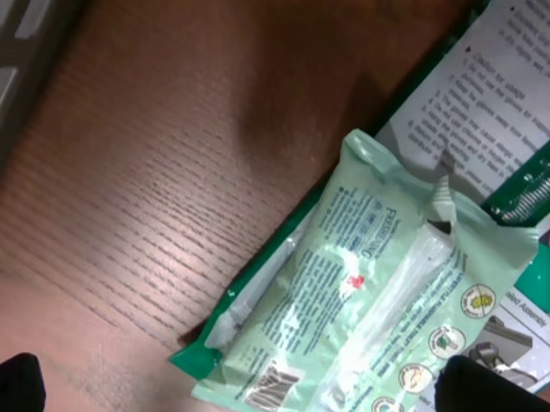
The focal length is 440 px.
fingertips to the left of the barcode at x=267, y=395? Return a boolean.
true

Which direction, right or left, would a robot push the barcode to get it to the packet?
right

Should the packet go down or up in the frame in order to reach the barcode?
down

